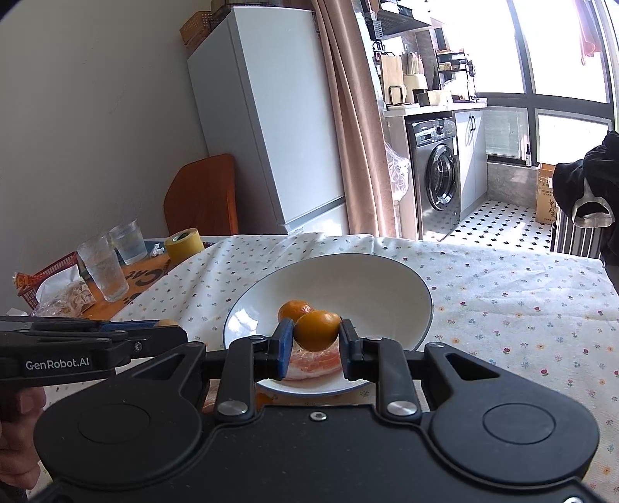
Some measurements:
the orange mandarin at (317, 329) z-depth:
0.126 m
pixel (272, 317) z distance from camera:
0.321 m
distance from camera to pixel (379, 209):
1.294 m
nearer of pixel (297, 98) and pixel (549, 192):
Pixel (297, 98)
